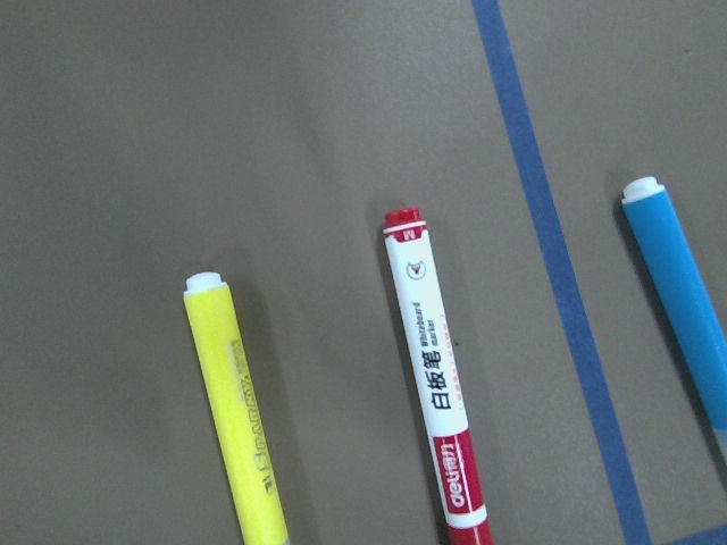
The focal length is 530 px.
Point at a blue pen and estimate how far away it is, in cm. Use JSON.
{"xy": [682, 285], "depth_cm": 17.7}
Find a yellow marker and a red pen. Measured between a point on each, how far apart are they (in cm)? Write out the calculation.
Yellow marker: at (240, 421), depth ≈ 17.1 cm
Red pen: at (437, 387), depth ≈ 17.2 cm
Offset across the image ≈ 6.5 cm
Depth offset = 17.2 - 17.1 = 0.1 cm
Distance = sqrt(offset across the image^2 + depth offset^2) = sqrt(6.5^2 + 0.1^2) = 6.5 cm
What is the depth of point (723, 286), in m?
0.191
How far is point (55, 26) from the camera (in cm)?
17.8
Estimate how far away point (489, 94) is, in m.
0.186
